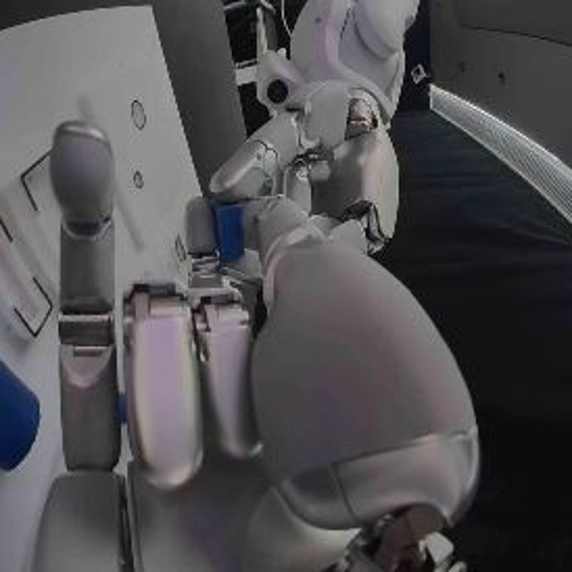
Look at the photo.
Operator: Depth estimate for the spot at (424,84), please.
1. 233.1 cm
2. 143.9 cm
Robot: 1. 233.1 cm
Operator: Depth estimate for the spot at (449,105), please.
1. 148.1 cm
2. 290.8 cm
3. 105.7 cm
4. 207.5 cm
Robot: 4. 207.5 cm
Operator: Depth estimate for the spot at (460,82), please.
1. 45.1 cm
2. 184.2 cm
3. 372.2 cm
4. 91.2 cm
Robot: 2. 184.2 cm
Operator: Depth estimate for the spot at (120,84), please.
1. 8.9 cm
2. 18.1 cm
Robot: 2. 18.1 cm
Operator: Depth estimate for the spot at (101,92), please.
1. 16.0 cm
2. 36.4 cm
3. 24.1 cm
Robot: 1. 16.0 cm
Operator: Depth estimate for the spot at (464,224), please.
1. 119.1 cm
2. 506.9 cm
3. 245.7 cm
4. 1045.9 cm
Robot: 1. 119.1 cm
